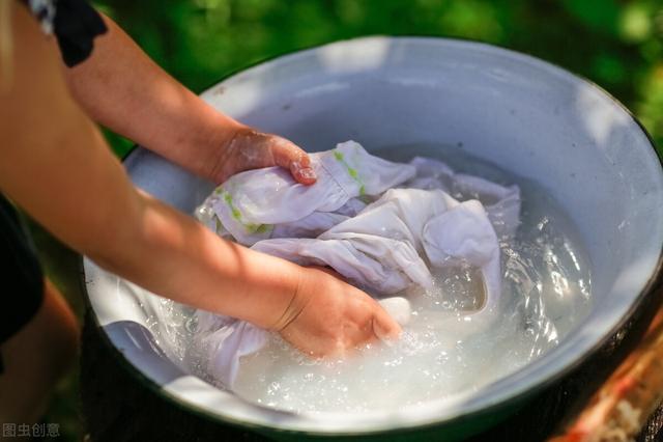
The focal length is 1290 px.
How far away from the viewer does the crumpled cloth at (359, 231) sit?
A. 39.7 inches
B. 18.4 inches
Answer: A
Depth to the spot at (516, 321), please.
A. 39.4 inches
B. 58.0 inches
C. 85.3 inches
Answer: A
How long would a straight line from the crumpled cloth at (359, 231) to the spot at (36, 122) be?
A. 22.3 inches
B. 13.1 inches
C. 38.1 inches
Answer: B
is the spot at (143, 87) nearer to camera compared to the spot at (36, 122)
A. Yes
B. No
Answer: B
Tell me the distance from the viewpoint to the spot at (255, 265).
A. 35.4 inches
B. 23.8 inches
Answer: A
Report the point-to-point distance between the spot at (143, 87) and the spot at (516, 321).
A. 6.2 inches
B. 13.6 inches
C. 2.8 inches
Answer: B
